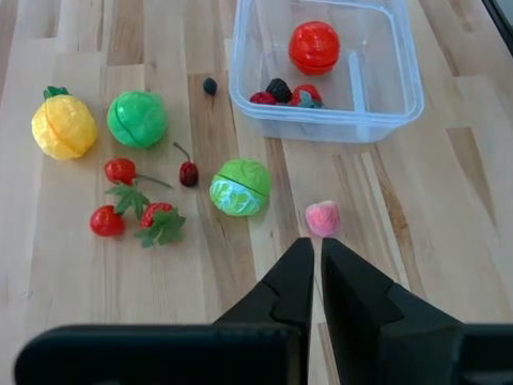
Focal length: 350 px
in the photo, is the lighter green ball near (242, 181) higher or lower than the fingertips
higher

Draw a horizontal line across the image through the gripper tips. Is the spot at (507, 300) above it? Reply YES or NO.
NO

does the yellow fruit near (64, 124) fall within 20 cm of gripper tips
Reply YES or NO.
NO

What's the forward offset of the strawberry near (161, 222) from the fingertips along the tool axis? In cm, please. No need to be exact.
about 16 cm

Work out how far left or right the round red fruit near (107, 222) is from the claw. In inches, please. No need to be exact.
left 6 in

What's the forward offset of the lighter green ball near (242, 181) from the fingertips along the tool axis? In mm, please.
about 176 mm

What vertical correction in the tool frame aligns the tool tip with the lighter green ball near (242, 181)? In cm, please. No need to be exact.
down 3 cm

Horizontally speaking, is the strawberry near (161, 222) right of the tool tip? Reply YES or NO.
NO

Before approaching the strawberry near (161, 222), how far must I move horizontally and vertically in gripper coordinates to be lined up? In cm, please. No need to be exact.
left 12 cm; down 6 cm

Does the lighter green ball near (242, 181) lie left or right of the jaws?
left

